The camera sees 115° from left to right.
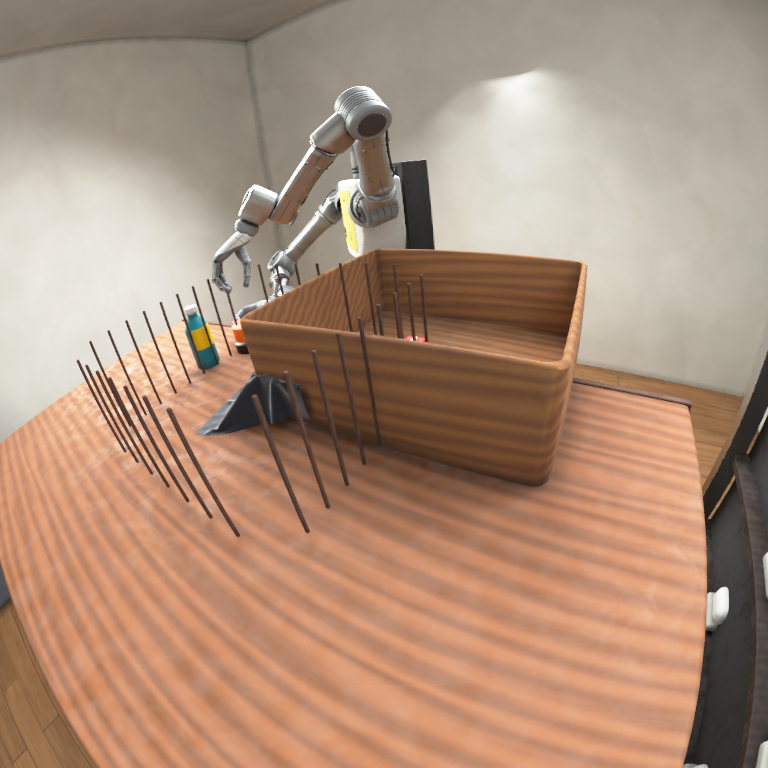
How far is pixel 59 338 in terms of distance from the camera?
1613 mm

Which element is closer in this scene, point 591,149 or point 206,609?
point 206,609

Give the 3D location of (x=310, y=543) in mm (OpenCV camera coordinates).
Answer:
(-102, 222, 497)

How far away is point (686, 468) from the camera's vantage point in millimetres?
491

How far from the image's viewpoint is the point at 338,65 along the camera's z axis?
192.0cm

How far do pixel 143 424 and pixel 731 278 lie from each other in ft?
8.421

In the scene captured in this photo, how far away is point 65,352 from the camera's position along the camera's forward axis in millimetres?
1661

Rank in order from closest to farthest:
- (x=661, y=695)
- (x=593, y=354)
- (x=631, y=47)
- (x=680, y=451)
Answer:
(x=661, y=695), (x=680, y=451), (x=631, y=47), (x=593, y=354)

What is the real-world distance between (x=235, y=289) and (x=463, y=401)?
8.629ft

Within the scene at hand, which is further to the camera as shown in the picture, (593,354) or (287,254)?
(593,354)

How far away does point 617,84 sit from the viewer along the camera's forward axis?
4.203 feet

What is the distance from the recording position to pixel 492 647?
0.341m

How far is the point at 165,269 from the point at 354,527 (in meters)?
2.351

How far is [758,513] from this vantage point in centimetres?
58.9

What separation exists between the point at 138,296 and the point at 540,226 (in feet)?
8.099

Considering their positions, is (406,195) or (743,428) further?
(406,195)

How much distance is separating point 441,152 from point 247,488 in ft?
7.123

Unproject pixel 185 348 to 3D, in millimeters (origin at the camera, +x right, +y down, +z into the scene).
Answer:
(-662, -118, 1160)

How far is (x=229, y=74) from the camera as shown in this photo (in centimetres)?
205.2

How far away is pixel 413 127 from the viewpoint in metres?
1.979

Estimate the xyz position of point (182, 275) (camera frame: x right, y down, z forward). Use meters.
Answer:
(-1.364, -0.734, 2.281)

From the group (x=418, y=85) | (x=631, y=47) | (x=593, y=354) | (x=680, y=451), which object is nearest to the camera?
(x=680, y=451)

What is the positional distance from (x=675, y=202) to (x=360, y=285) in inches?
71.27
